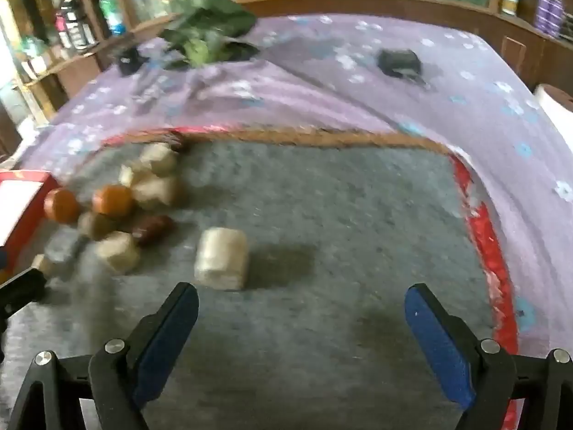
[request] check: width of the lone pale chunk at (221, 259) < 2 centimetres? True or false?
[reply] False.
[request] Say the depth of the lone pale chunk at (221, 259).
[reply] Roughly 14.5 centimetres.
